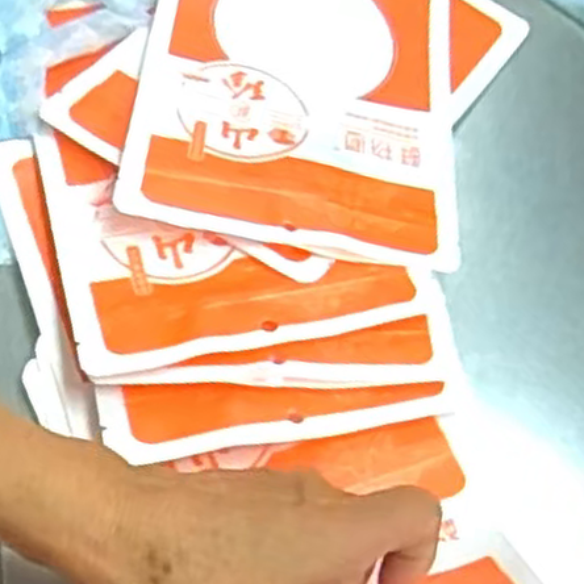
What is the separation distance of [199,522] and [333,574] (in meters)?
0.05

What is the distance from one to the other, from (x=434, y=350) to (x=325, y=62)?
17.7cm

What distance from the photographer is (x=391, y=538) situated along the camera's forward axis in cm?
33.9

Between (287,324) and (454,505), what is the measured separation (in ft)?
0.35

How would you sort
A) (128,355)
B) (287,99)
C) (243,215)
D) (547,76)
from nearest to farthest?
(128,355)
(243,215)
(287,99)
(547,76)

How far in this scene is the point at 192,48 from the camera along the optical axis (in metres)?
0.51

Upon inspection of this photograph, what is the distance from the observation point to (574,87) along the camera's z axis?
0.57m

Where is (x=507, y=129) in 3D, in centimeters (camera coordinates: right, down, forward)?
(12.0, -9.1, 54.1)

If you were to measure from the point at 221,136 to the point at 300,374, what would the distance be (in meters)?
0.13

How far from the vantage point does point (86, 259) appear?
436 mm

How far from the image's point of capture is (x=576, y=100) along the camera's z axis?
1.851 feet

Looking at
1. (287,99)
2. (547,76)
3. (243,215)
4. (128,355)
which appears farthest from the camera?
(547,76)

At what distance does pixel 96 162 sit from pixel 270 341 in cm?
13.0

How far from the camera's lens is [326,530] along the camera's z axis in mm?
322

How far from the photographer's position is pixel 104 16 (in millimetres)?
514

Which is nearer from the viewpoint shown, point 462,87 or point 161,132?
point 161,132

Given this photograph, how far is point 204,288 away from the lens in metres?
0.43

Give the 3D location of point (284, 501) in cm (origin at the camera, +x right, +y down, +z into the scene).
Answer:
(-0.3, 7.1, 32.5)

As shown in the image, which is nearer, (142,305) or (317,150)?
(142,305)

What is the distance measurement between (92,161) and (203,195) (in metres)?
0.06

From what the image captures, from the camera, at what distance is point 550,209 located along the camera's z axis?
1.713 ft

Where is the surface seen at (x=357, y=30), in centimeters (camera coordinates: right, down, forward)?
(3.6, -14.6, 53.4)

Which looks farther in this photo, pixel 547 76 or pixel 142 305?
pixel 547 76
